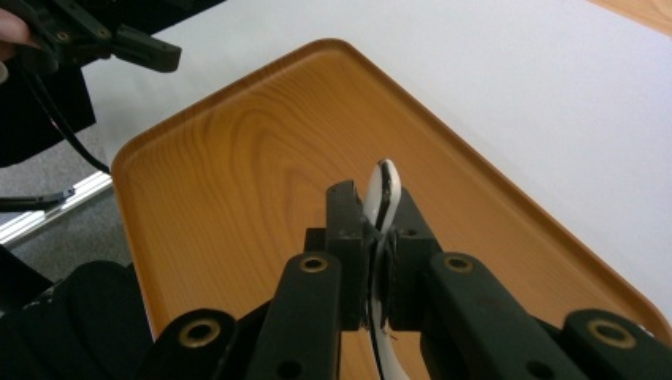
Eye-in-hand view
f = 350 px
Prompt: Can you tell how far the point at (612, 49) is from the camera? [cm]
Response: 31.0cm

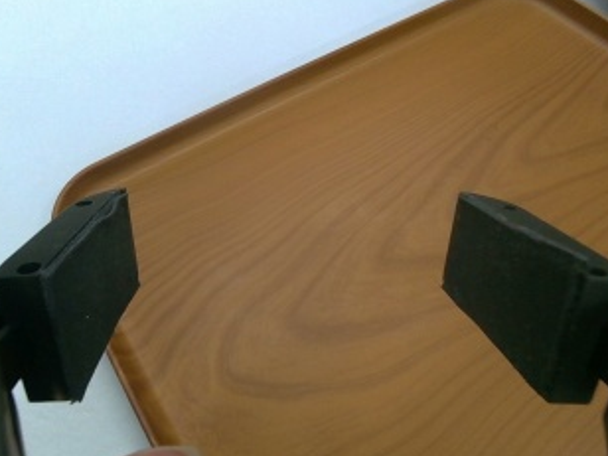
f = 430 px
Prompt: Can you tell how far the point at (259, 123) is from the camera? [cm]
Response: 25.1cm

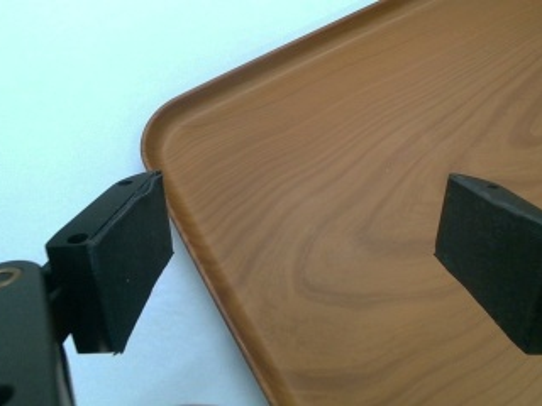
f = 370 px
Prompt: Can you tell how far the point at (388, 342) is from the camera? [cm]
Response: 15.8cm

